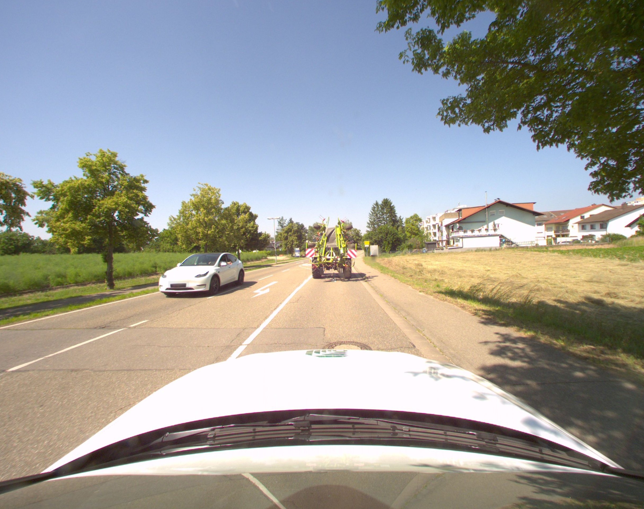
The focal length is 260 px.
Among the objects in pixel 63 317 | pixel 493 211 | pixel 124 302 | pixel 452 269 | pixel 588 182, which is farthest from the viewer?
pixel 493 211

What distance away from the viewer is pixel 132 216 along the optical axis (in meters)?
14.9

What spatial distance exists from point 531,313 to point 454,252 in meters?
44.1

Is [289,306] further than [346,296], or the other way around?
[346,296]

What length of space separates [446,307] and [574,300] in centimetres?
899

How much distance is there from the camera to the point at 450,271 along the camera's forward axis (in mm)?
21562

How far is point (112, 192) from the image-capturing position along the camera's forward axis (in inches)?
612

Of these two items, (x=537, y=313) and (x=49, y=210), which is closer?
(x=537, y=313)

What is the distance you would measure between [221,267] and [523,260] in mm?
32094

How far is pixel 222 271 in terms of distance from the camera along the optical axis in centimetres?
1061

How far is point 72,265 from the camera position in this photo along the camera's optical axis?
90.6 ft

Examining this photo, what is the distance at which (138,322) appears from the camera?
6.11 meters

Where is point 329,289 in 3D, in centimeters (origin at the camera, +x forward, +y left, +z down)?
(1082, -29, 142)

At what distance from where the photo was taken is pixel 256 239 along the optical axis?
117 ft

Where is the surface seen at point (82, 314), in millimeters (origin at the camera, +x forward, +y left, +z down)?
(6929, 6387, 1589)

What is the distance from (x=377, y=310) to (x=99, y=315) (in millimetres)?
7355

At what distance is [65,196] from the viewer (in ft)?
47.0

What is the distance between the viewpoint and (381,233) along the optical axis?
53.8 meters

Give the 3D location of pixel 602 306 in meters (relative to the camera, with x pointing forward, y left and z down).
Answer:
(10.21, -11.13, 2.03)

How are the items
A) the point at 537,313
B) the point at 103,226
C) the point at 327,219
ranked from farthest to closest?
the point at 103,226
the point at 327,219
the point at 537,313

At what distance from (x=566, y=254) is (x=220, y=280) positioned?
39.3 meters

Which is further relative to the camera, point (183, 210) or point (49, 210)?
point (183, 210)

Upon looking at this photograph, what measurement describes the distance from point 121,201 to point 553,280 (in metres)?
27.2
